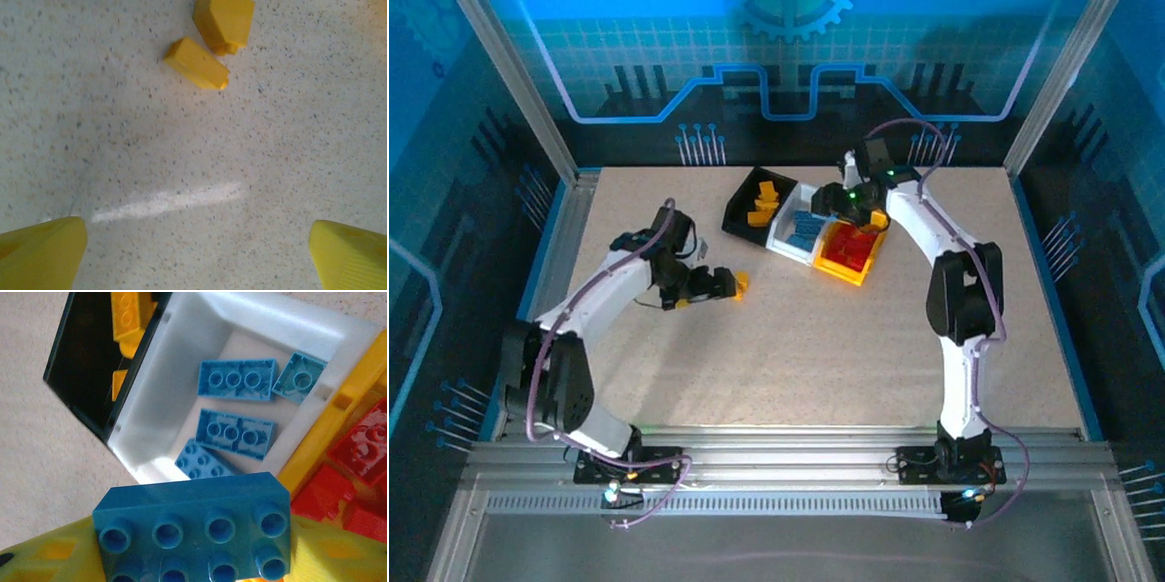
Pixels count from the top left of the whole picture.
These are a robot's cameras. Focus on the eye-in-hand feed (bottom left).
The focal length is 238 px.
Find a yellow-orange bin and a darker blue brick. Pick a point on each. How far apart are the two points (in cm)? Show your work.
Yellow-orange bin: pixel (326, 431), depth: about 11.1 cm
Darker blue brick: pixel (193, 534), depth: about 7.6 cm
Difference in the image plane: about 7.2 cm
Depth difference = 11.1 - 7.6 = 3.5 cm
Total distance = sqrt(difference in the image plane^2 + depth difference^2) = sqrt(7.2^2 + 3.5^2) = 8.0 cm
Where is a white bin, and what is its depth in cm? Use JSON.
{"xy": [175, 352], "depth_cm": 17.7}
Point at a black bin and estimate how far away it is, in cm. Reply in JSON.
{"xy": [78, 358], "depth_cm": 25.0}
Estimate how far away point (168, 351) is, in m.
0.172
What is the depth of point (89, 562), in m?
0.063
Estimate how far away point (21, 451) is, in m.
0.434
